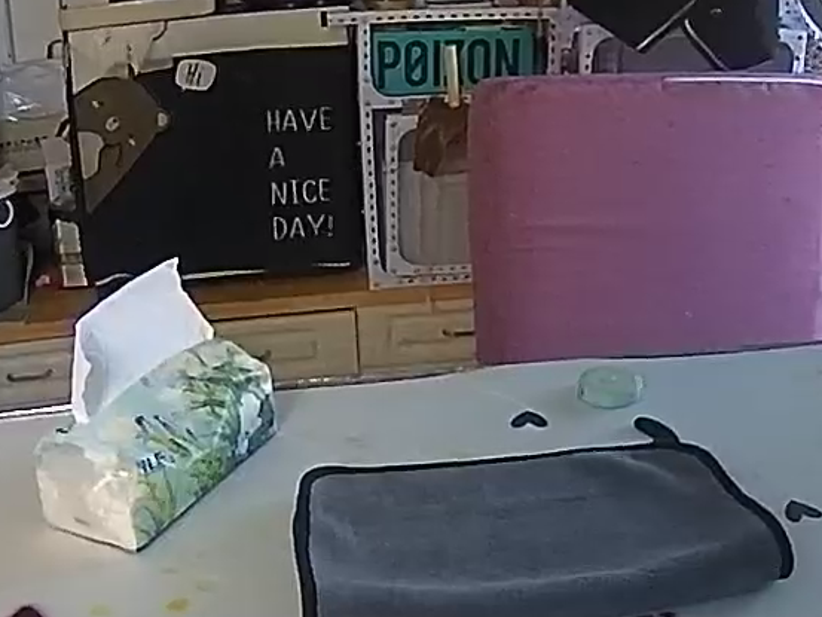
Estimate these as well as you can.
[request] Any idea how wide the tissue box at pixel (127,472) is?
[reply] Looks like 0.090 m.
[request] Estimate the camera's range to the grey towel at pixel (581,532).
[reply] Looks like 0.715 m.
